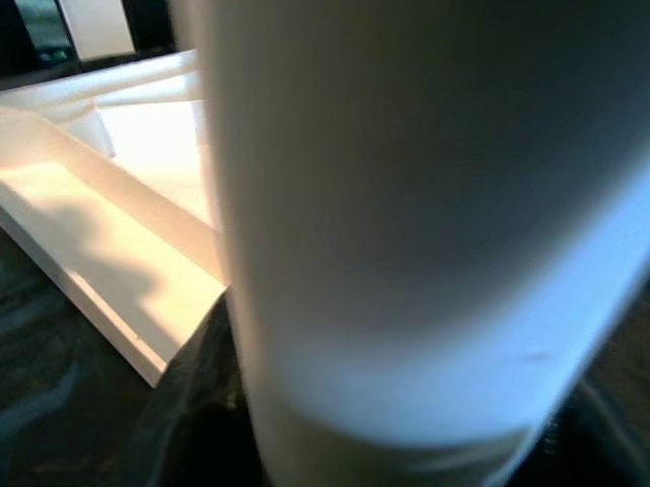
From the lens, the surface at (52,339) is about 5.8 inches away.
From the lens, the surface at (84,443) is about 4.7 inches away.
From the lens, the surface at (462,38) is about 1.6 inches away.
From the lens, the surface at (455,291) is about 2.0 inches away.
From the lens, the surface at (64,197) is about 8.2 inches away.
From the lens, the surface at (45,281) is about 6.7 inches away.
